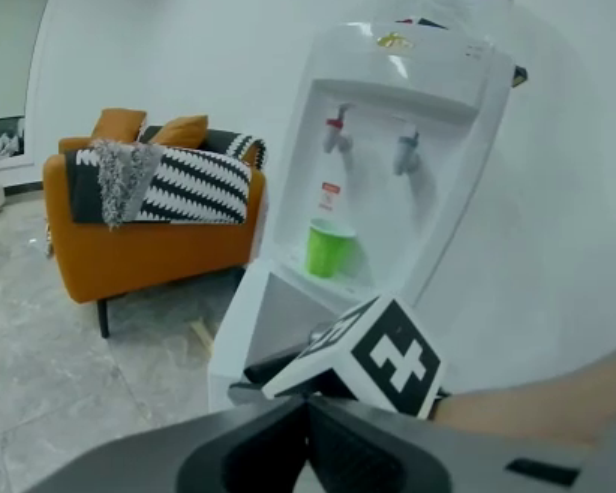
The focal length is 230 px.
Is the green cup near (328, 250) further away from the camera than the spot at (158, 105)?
No
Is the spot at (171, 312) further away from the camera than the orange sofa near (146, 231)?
Yes
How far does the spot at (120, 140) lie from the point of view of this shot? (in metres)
1.359 metres
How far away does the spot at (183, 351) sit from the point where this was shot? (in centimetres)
62.0 centimetres
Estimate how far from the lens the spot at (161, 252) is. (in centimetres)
61.4 centimetres
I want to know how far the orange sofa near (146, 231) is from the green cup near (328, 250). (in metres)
0.523 metres
